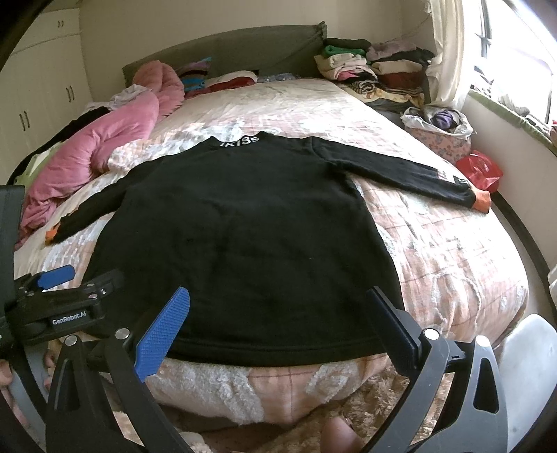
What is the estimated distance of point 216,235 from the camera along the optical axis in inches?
10.40

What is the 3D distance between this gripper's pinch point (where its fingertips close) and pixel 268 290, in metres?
0.09

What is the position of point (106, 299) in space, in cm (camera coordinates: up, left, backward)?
(-9.4, 22.6, -20.5)

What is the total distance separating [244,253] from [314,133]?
1.284ft

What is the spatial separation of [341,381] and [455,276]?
0.612 feet

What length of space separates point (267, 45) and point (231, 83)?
57.6 cm

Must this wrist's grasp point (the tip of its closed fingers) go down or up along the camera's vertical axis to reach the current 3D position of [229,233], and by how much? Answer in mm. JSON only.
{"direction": "up", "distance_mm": 30}

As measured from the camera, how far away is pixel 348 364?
0.544ft

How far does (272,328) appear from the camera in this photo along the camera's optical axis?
18.6 cm

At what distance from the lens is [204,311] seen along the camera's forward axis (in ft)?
0.65

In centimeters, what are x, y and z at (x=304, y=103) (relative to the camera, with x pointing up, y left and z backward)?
(54.5, -12.0, -81.5)

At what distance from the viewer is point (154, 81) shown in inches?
48.89

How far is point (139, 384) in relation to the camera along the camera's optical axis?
41 millimetres

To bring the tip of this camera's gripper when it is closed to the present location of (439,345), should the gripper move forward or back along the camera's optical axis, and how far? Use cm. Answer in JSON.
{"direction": "back", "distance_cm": 7.6}

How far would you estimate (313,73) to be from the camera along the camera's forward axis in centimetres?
162.5

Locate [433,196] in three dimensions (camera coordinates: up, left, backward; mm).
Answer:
(55, -264, -287)

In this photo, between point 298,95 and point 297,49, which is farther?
point 297,49

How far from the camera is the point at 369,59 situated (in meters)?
1.18

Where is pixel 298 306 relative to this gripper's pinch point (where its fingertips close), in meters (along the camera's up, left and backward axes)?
(-0.039, -0.020, -0.069)

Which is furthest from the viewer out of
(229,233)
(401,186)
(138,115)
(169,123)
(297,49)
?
(297,49)

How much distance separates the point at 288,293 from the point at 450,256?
0.22m

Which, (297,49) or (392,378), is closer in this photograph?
(392,378)

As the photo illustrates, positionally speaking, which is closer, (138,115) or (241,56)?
(138,115)

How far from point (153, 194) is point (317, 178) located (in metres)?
0.29

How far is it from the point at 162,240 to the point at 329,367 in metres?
0.25

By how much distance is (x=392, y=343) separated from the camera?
2.86 inches

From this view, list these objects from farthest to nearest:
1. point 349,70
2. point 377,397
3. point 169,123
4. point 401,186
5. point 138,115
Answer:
point 349,70
point 169,123
point 138,115
point 401,186
point 377,397
